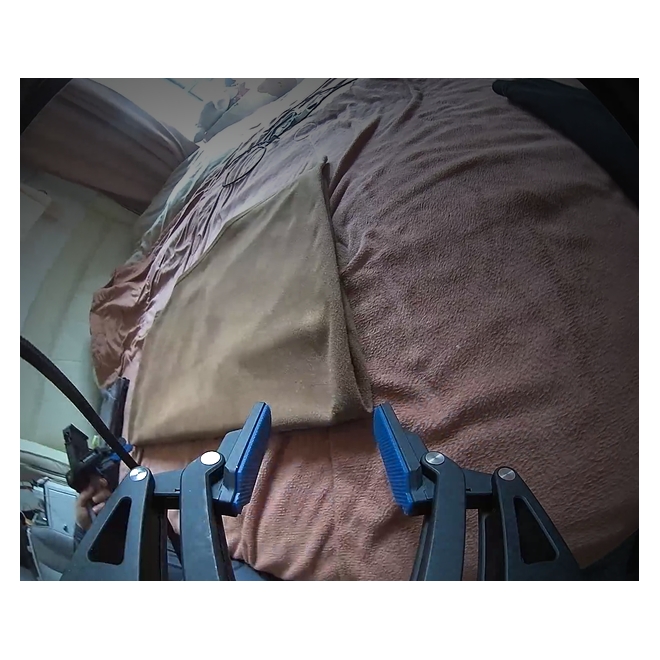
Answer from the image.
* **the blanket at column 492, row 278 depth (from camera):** 14 cm
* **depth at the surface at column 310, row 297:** 19 cm
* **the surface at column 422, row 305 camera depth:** 17 cm
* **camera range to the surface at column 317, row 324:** 17 cm
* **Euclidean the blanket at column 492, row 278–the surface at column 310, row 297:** 13 cm
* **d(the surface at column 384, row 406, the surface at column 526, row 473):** 9 cm
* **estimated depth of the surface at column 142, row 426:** 32 cm
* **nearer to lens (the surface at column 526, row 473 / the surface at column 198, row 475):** the surface at column 198, row 475
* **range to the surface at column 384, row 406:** 11 cm
